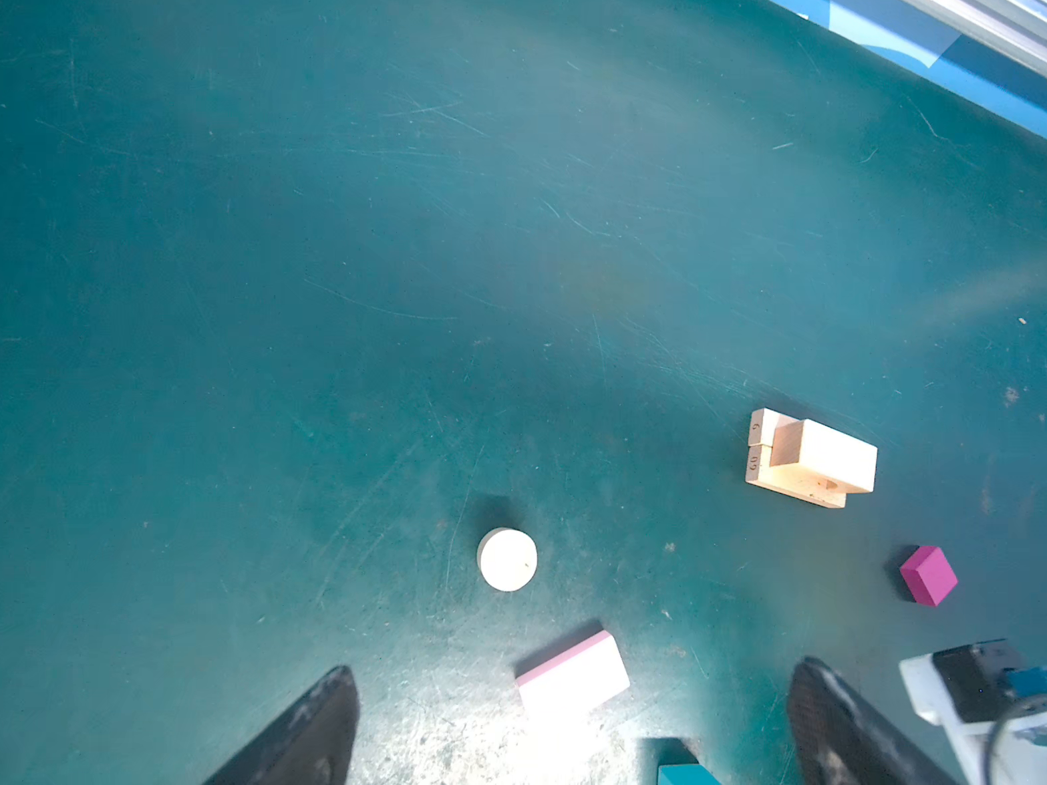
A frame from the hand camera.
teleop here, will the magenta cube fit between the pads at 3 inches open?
Yes
